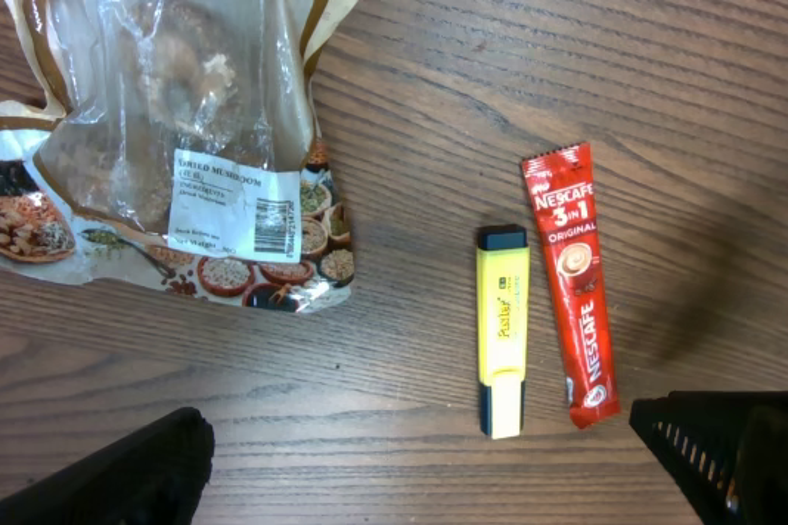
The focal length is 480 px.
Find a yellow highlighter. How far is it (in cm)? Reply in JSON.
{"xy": [500, 241], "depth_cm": 22.4}
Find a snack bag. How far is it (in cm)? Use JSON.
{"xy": [163, 186], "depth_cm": 17.4}
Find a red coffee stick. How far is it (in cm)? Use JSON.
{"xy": [557, 171], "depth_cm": 22.7}
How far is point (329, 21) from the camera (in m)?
0.184
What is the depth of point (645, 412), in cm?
23.7
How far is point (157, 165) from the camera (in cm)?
17.1
